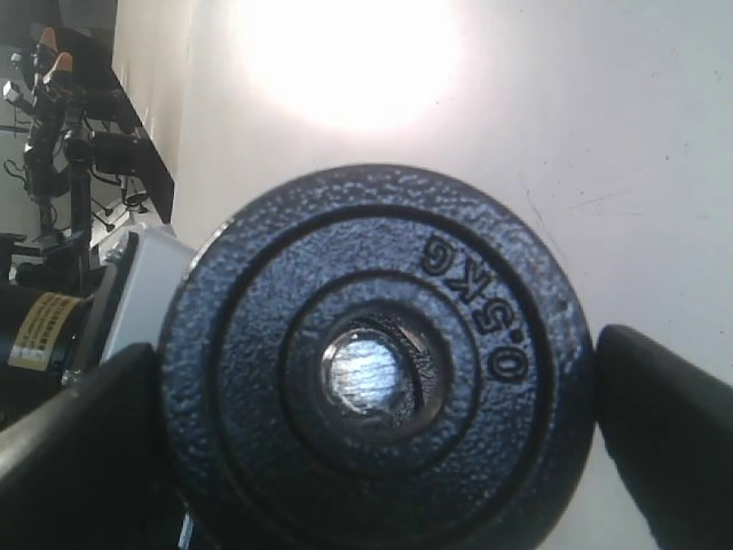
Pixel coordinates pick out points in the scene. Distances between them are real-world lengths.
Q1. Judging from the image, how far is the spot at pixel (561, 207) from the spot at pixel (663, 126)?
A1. ~4.9 cm

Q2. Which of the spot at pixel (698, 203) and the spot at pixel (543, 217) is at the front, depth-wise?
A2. the spot at pixel (698, 203)

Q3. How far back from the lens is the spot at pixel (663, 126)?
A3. ~20.3 cm

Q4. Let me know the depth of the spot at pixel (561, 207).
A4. ~23.6 cm

